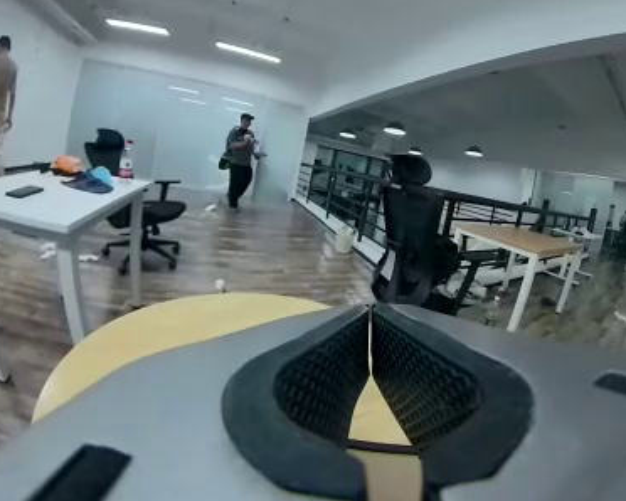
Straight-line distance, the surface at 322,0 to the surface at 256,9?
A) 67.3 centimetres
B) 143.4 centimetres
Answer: B) 143.4 centimetres
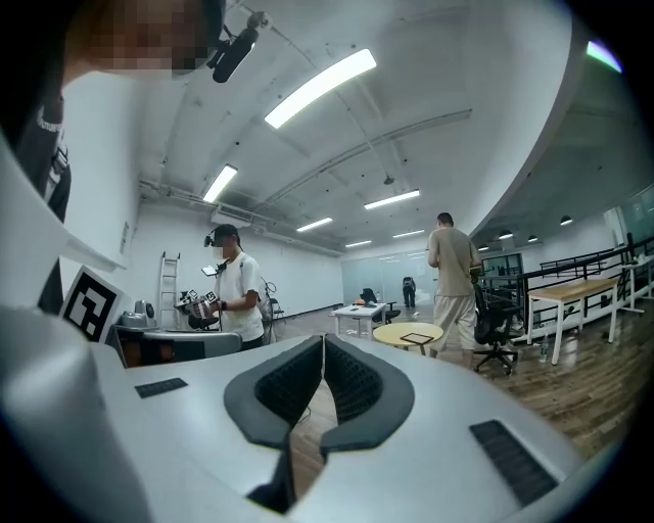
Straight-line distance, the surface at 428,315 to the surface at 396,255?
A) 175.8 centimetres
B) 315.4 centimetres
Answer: B) 315.4 centimetres
